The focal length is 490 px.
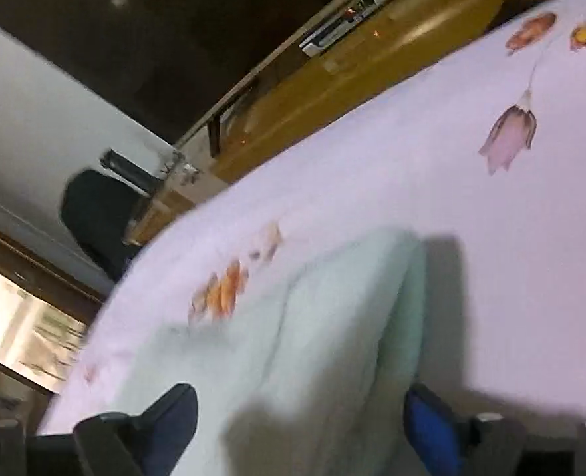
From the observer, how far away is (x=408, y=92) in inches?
12.62

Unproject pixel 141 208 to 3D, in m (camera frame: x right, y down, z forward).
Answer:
(-0.497, -0.101, 1.562)

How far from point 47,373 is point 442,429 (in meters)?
3.04

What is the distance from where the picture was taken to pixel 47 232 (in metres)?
2.65

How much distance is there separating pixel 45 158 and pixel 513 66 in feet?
6.98

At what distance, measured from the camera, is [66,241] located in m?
2.70

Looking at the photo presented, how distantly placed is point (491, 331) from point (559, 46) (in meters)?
0.16

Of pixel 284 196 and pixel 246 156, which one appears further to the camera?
pixel 246 156

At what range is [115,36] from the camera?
943 mm

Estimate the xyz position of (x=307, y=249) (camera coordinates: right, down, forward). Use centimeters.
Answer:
(0.9, 0.7, 29.8)

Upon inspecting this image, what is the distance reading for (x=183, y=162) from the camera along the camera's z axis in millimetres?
1370

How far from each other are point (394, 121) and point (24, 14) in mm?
1032

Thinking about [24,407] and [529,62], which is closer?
[529,62]

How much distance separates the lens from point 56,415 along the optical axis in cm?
57.4

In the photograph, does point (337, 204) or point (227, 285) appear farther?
point (227, 285)

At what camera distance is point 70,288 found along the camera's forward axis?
2849 mm

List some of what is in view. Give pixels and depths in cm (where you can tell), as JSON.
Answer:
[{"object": "dark chair", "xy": [100, 220], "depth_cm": 197.7}, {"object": "garment", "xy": [300, 351]}]

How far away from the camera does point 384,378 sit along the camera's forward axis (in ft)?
0.49
